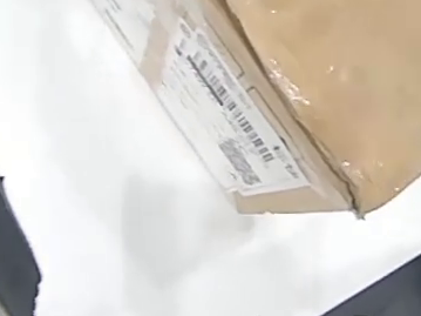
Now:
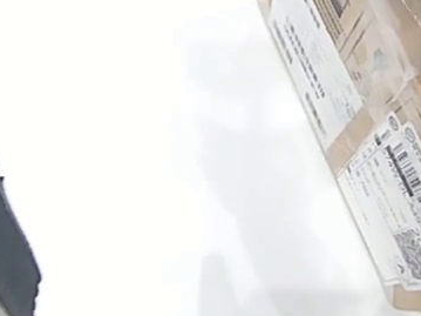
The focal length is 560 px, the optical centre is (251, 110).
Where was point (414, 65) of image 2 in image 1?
out of view
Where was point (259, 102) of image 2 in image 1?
[56, 25]
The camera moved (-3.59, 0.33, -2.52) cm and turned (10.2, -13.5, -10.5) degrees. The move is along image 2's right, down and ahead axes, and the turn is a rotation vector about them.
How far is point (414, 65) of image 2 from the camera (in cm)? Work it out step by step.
In image 1: out of view, so can't triangulate
Depth by eye ≈ 22.0 cm
